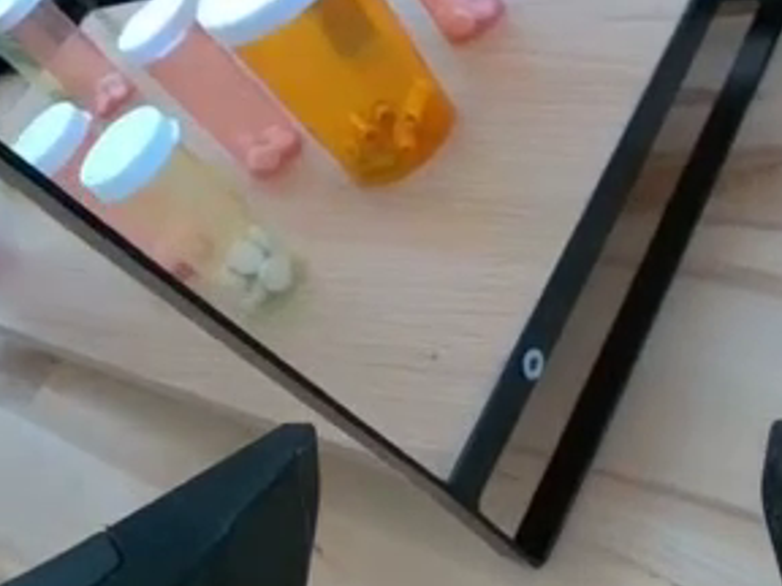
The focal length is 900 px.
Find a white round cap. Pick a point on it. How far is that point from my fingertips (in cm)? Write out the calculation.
Where the fingertips would meet: at (535, 458), depth ≈ 10.9 cm
White round cap: at (137, 145), depth ≈ 19.8 cm
Ahead = object depth − fingertip depth = 19.8 − 10.9 = 8.9 cm
Right of the fingertips ≈ -8.0 cm
Down from the fingertips ≈ -5.4 cm
Total distance = √(ahead² + right² + down²) = √(8.9² + (-8.0)² + (-5.4)²) = 13.1 cm
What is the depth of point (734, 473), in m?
0.21
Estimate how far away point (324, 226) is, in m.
0.23
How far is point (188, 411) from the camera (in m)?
0.31
